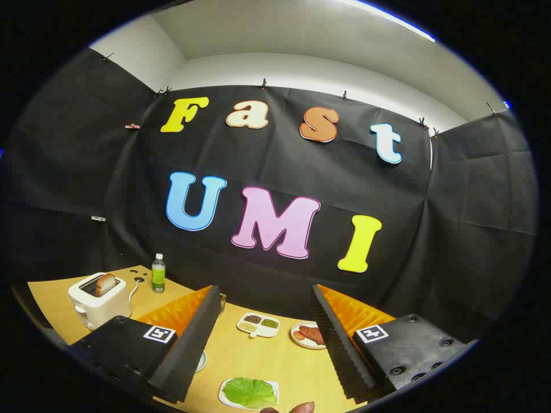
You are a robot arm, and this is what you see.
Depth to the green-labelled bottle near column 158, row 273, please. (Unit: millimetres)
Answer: Close to 629 millimetres.
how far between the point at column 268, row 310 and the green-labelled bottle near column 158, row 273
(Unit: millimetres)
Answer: Estimated: 539 millimetres.
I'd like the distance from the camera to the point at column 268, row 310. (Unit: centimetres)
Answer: Roughly 76.8 centimetres from the viewpoint.
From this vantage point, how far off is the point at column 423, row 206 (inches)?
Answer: Close to 29.8 inches.
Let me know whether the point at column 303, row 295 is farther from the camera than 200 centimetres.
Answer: No.
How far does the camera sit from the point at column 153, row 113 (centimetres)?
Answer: 97.3 centimetres.
